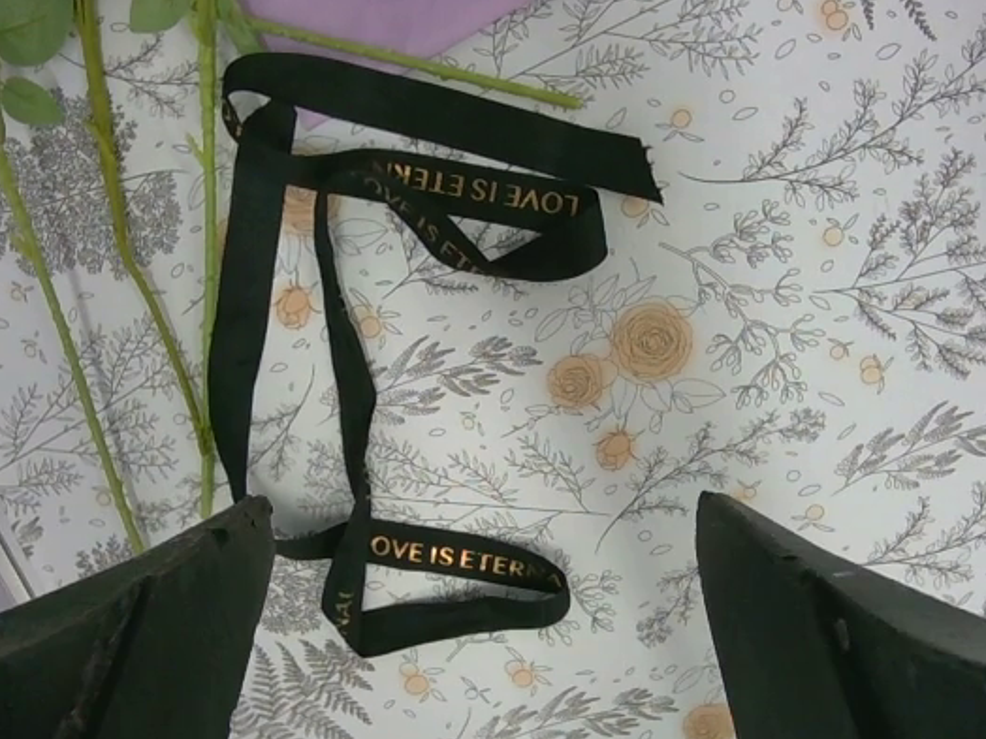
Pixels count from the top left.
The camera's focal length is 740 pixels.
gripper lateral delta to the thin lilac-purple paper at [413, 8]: 1.2 inches left
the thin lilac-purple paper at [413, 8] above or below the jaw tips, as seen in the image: above
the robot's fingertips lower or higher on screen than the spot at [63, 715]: higher
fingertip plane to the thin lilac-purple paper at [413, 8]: 10.7 inches
